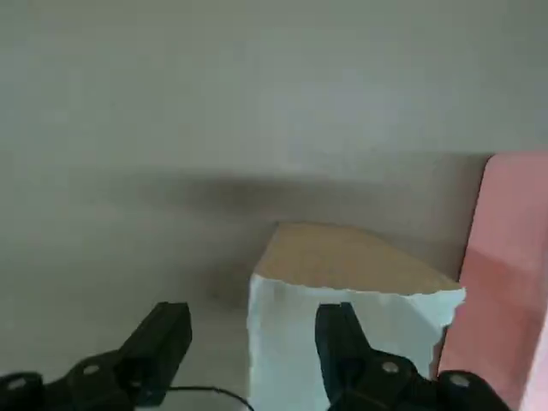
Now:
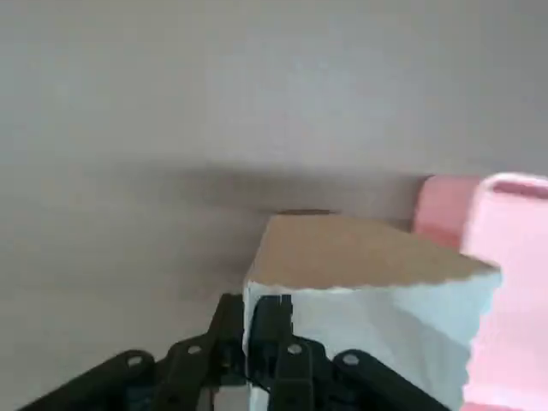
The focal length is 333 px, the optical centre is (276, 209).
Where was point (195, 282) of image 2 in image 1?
[228, 282]
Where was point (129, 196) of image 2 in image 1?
[155, 188]
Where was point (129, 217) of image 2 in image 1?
[155, 212]
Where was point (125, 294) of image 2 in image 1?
[151, 297]
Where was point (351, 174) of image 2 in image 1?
[399, 157]
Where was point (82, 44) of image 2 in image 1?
[103, 23]
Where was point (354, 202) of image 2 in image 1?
[404, 188]
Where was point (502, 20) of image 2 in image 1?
out of view
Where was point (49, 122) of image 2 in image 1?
[68, 110]
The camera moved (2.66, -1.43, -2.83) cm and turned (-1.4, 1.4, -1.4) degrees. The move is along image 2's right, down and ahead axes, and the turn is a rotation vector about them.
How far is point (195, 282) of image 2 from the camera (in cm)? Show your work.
Match in image 1: (228, 282)
Lens distortion: small
Without the rotation = (228, 282) rotated by (1.4, -1.4, 1.4) degrees = (218, 272)
Parallax in x = 218 - 195 = 23 px
Pixels from centre = 218 - 276 = -58 px
Depth = (focal length * move right - pixels from centre * move ahead) / parallax = (333 * 2.66 - (-58) * (-2.83)) / 23 = (885.78 - 164.14) / 23 = 721.64 / 23 = 31.4 cm
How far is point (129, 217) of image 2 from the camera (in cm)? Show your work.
Match in image 1: (155, 212)
Lens distortion: small
Without the rotation = (155, 212) rotated by (1.4, -1.4, 1.4) degrees = (146, 201)
Parallax in x = 146 - 129 = 17 px
Pixels from centre = 146 - 276 = -130 px
Depth = (focal length * move right - pixels from centre * move ahead) / parallax = (333 * 2.66 - (-130) * (-2.83)) / 17 = (885.78 - 367.9) / 17 = 517.88 / 17 = 30.5 cm
